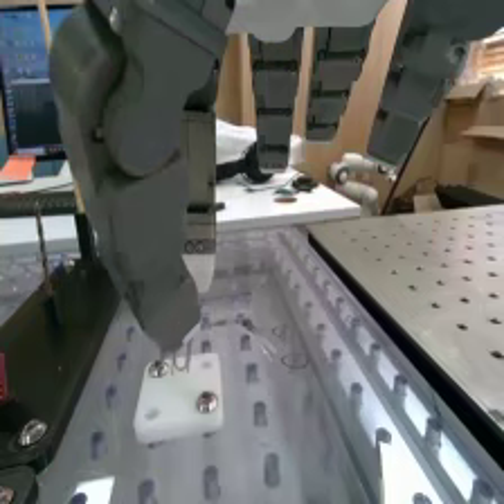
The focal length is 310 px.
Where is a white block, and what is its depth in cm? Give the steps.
Location: (169, 421)
Endpoints: (139, 395), (222, 387)
Apparent span = sqrt((222 - 139)**2 + (395 - 387)**2) = 83 px
True span ~ 3.9 cm
Depth = focal length * true span / apparent span = 310 * 3.9 / 83 = 14.6 cm
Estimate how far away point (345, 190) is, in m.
2.564
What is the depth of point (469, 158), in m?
2.653
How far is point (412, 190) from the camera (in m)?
2.962
